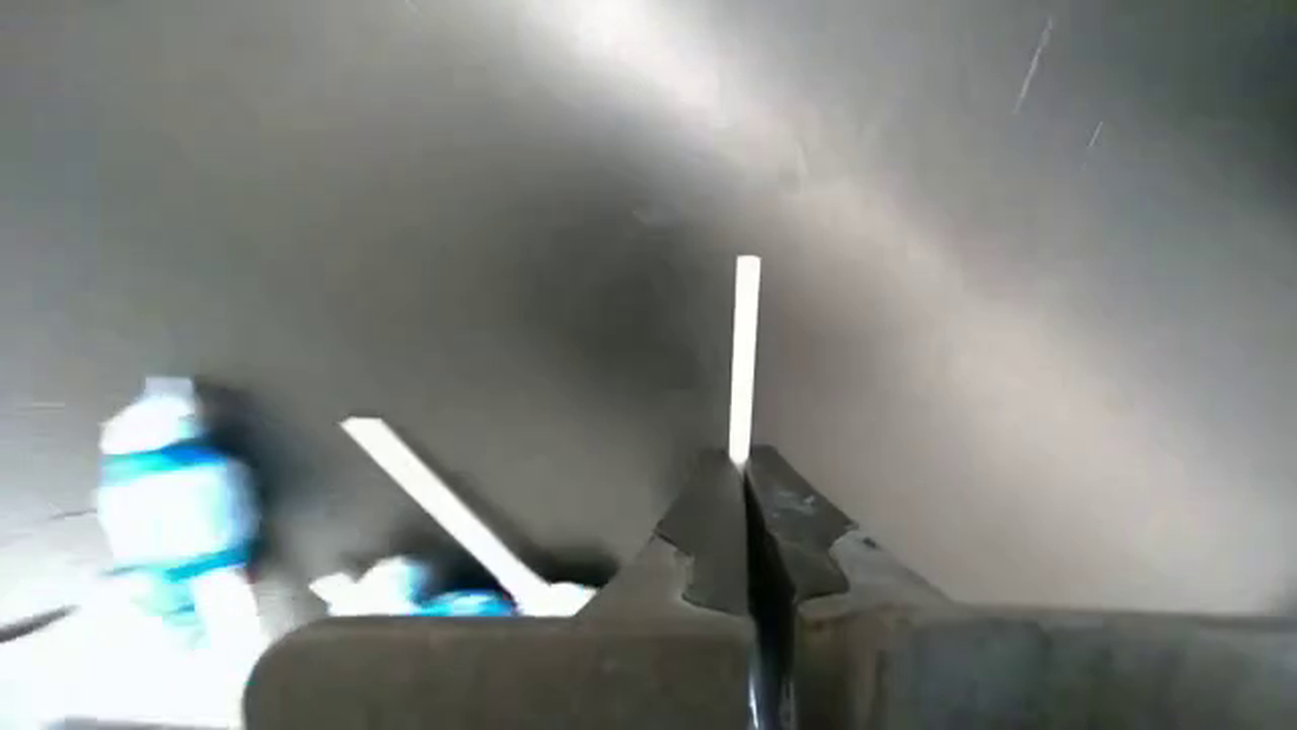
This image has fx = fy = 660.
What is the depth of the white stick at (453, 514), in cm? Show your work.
Actual span ~ 5.2 cm
Opposite edges: (356, 417), (540, 601)
Span in pixels = sqrt((540 - 356)**2 + (601 - 417)**2) = 260 px
Distance = focal length * actual span / span in pixels = 660 * 5.2 / 260 = 13.2 cm
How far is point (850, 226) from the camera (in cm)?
11.9
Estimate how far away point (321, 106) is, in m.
0.11
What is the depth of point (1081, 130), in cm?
11.6
